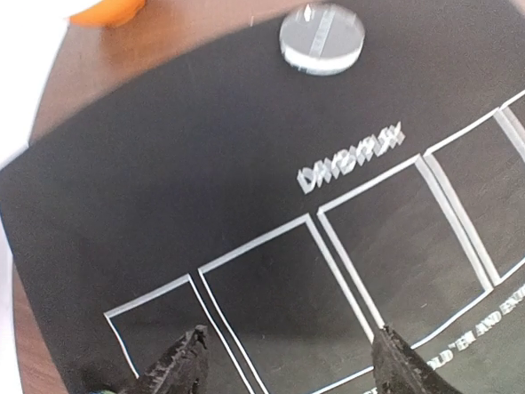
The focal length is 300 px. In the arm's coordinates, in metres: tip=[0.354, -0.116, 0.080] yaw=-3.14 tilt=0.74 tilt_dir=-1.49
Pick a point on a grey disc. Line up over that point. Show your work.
Grey disc: at (321, 36)
Going straight down, the gripper lands at: (300, 322)
Gap right in the image: about 0.019 m
Gap up in the image: about 0.186 m
Image right, in the arm's axes = (cos(yaw), sin(yaw)) = (cos(-3.14), sin(-3.14)) = (-1.000, -0.002)
Image up, in the arm's axes = (-sin(yaw), cos(yaw)) = (0.002, -1.000)
Move = gap right * image right + gap up * image up = 0.019 * (-1.000, -0.002) + 0.186 * (0.002, -1.000) = (-0.019, -0.186) m
New position = tip + move = (0.354, -0.116) + (-0.019, -0.186) = (0.335, -0.302) m
Distance to move = sqrt((-0.019)^2 + (-0.186)^2) = 0.187 m
Lined up already (within 0.02 m)? 0.187 >= 0.02, so no
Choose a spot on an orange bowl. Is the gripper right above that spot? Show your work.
Orange bowl: at (120, 7)
Going straight down, the gripper lands at: (300, 322)
Gap right in the image: about -0.155 m
Gap up in the image: about 0.242 m
Image right, in the arm's axes = (cos(yaw), sin(yaw)) = (cos(-3.14), sin(-3.14)) = (-1.000, -0.002)
Image up, in the arm's axes = (-sin(yaw), cos(yaw)) = (0.002, -1.000)
Move = gap right * image right + gap up * image up = -0.155 * (-1.000, -0.002) + 0.242 * (0.002, -1.000) = (0.155, -0.242) m
New position = tip + move = (0.354, -0.116) + (0.155, -0.242) = (0.509, -0.358) m
Distance to move = sqrt(0.155^2 + (-0.242)^2) = 0.287 m
Lined up (within 0.02 m)? 0.287 >= 0.02, so no
